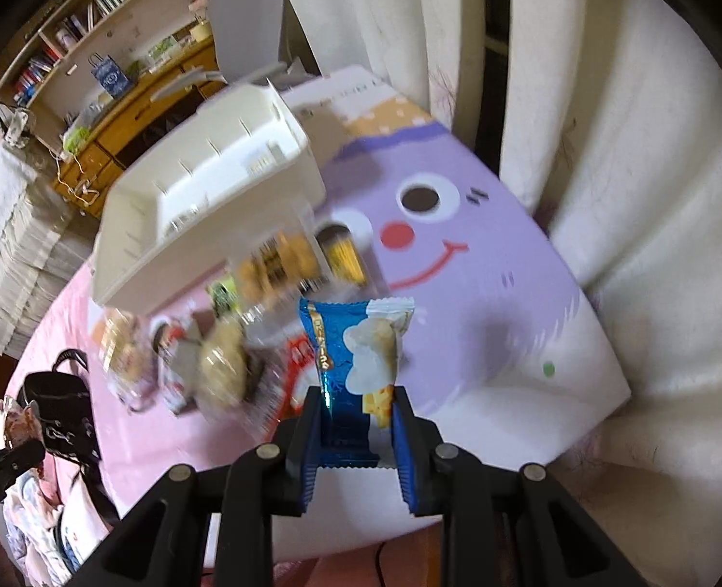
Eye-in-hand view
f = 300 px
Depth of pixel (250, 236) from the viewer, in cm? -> 28.0
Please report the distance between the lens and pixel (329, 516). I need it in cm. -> 20.2
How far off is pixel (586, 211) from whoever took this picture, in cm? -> 18.0
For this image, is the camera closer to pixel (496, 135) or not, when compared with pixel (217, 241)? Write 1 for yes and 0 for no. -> 0
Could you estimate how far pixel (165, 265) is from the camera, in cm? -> 26.3
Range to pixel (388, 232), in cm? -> 28.8
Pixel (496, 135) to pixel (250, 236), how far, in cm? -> 34.8
